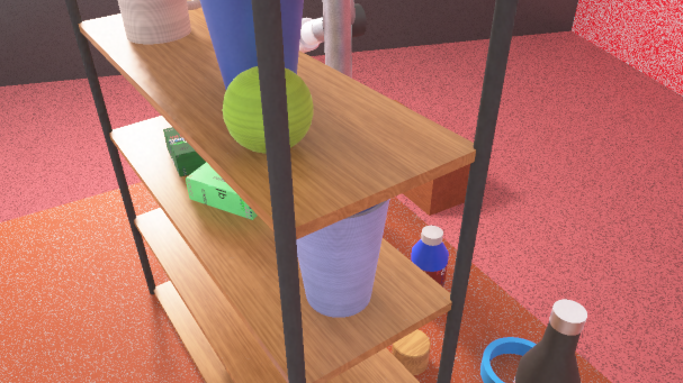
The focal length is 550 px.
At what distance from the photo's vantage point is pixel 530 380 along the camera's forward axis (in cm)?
57.2

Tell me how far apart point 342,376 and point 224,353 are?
0.131 meters

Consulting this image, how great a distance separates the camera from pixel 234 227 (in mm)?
533

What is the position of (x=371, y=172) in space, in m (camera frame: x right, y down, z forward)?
(0.019, -0.012, 0.349)

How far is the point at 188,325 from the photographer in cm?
80.1

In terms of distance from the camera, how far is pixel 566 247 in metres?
2.330

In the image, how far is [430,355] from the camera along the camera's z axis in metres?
0.772

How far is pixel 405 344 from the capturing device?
2.421ft

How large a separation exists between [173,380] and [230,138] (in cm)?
48.0

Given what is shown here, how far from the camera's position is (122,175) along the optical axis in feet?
2.408

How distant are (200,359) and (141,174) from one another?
11.48 inches

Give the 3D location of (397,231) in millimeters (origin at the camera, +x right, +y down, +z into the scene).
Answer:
(100, 73, 996)

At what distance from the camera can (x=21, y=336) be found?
0.791 meters

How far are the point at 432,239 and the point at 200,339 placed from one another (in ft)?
1.190
